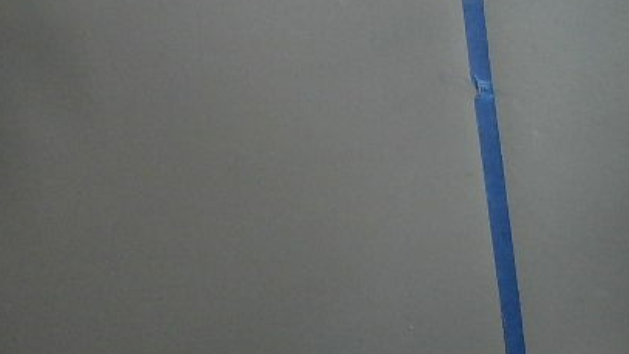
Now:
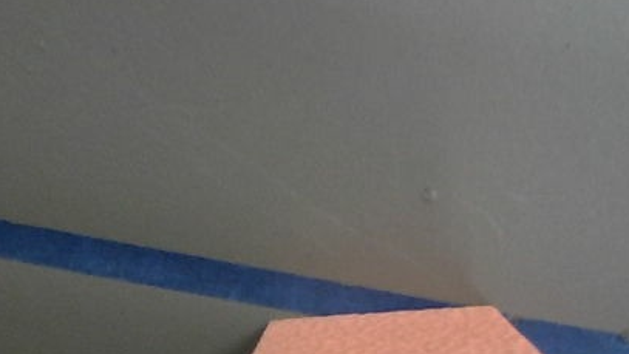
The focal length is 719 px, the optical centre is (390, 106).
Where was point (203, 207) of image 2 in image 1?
out of view
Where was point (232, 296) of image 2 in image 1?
out of view
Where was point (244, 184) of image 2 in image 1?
out of view
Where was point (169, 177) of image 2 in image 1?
out of view
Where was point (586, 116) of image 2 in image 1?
out of view
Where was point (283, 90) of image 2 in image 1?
out of view
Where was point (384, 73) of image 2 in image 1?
out of view
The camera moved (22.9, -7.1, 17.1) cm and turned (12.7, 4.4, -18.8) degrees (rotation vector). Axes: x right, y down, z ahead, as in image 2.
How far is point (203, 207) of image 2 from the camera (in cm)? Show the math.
In image 1: out of view, so can't triangulate
Estimated depth: about 19.2 cm
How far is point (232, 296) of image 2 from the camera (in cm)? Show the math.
In image 1: out of view, so can't triangulate
Estimated depth: about 19.0 cm
